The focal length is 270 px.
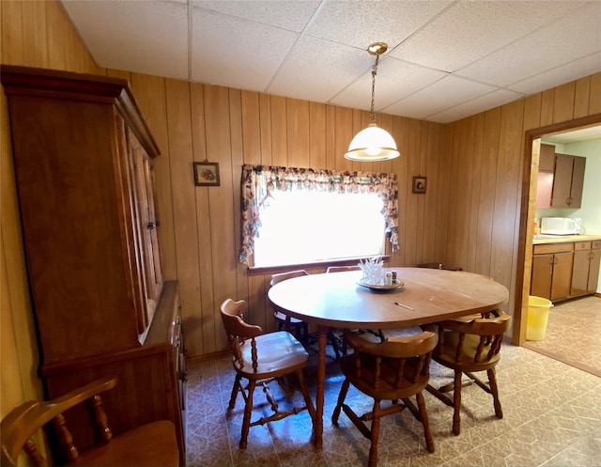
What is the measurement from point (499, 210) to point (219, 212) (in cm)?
295

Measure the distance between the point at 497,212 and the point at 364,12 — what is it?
99.2 inches

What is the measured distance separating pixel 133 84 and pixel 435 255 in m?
3.74

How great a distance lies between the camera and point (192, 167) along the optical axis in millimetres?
2363

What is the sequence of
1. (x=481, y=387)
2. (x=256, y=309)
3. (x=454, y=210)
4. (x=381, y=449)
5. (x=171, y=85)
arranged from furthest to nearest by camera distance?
(x=454, y=210) > (x=256, y=309) > (x=171, y=85) > (x=481, y=387) > (x=381, y=449)

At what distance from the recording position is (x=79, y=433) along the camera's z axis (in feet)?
3.58

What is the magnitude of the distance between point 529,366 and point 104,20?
399 centimetres

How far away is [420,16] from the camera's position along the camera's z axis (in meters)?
1.54

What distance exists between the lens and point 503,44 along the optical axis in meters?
1.82

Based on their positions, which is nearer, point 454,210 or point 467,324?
point 467,324

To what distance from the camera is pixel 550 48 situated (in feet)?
6.07

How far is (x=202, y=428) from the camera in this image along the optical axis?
5.60 feet

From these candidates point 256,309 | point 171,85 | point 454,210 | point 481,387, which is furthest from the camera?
point 454,210

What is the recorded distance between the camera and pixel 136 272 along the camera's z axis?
113cm

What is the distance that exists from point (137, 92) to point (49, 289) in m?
1.79

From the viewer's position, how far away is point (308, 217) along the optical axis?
2.91 meters

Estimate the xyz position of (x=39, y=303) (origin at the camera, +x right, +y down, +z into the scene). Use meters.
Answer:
(-0.97, 0.26, 1.01)

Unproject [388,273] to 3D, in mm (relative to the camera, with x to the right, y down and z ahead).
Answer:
(684, 315, 2104)

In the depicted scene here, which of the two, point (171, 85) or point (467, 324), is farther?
point (171, 85)

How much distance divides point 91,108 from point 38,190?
35 cm

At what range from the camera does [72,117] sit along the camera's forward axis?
3.23 feet

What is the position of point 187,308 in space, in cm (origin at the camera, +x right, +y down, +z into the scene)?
(-102, 68, 243)

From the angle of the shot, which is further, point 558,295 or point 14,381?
point 558,295
